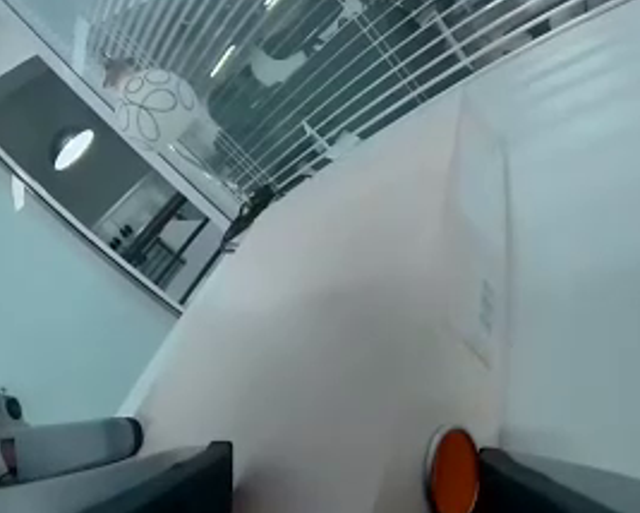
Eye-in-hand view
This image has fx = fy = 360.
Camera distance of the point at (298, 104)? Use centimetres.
59 cm.
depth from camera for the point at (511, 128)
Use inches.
11 in.
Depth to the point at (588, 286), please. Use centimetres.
13 cm.
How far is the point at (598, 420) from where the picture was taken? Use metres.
0.09 m.
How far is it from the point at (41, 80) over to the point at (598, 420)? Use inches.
106 in.
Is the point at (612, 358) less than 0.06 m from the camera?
Nope.
